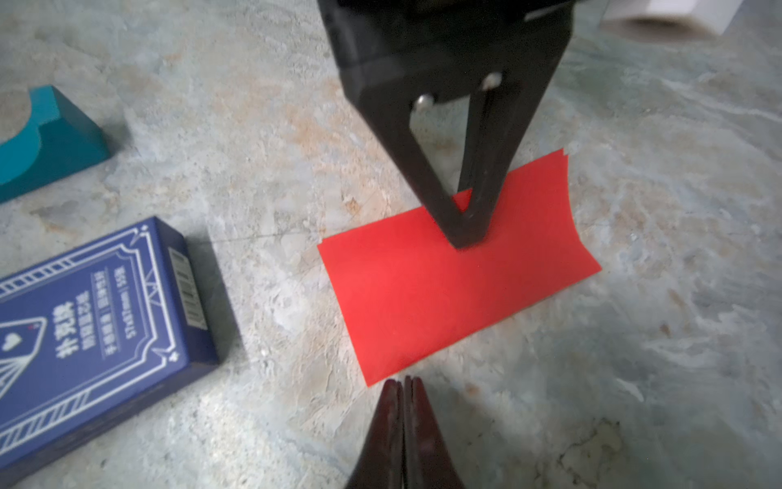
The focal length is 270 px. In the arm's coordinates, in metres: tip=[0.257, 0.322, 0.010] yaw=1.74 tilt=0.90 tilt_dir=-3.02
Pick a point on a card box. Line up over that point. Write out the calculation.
Card box: pixel (105, 304)
Spot straight below the gripper: (398, 396)
Error right in the picture ~ -0.101 m
Error up in the picture ~ 0.026 m
Picture right, in the arm's axes = (cos(yaw), sin(yaw)) = (cos(1.74), sin(1.74)) = (-0.168, 0.986)
Picture up, in the arm's axes = (-sin(yaw), cos(yaw)) = (-0.986, -0.168)
Move = error right * picture right + error up * picture up = -0.101 * (-0.168, 0.986) + 0.026 * (-0.986, -0.168) = (-0.009, -0.104) m
Goal = tip + move = (0.257, 0.322) + (-0.009, -0.104) = (0.248, 0.218) m
Length of the move = sqrt((-0.009)**2 + (-0.104)**2) = 0.104 m
Lined up before the move (within 0.02 m)? 0.104 >= 0.02, so no
